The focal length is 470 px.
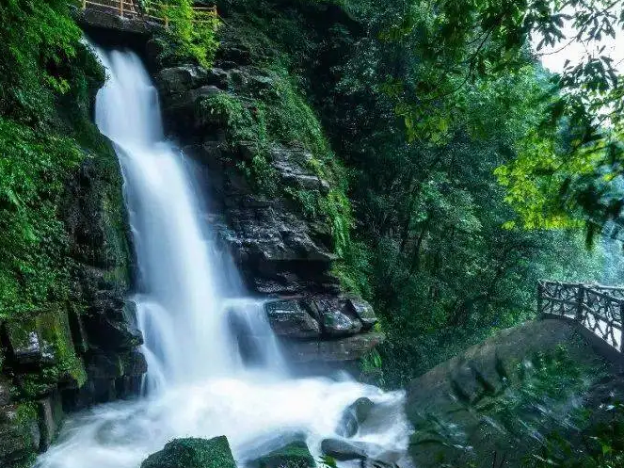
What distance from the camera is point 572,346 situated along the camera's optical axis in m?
9.52

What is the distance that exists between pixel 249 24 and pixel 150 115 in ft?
21.6

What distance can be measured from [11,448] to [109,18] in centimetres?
1448

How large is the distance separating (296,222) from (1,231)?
755cm

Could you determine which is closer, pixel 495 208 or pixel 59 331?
pixel 59 331

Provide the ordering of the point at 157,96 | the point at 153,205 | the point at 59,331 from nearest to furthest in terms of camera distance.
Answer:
1. the point at 59,331
2. the point at 153,205
3. the point at 157,96

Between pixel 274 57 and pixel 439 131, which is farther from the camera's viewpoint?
pixel 274 57

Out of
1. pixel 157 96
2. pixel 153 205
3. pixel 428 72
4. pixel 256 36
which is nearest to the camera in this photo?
pixel 428 72

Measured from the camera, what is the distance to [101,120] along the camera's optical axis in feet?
45.4

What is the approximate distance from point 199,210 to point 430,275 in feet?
28.5

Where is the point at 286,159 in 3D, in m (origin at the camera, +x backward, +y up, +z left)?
(-14.11, 2.22, 0.76)

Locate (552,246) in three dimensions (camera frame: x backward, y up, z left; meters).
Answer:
(-16.92, -0.43, -8.53)

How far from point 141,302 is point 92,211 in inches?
93.0

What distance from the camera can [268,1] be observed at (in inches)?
784

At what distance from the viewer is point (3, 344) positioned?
6.87 metres

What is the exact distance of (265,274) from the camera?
41.9ft

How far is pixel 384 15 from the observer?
52.4 ft

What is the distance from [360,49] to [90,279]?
1207 centimetres

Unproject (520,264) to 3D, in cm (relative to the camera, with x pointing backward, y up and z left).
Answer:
(-1751, -111, -763)

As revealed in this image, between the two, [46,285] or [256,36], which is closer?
[46,285]

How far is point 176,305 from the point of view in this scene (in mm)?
11276

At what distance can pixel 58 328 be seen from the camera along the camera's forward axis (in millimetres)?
7742

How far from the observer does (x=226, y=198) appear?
1342cm
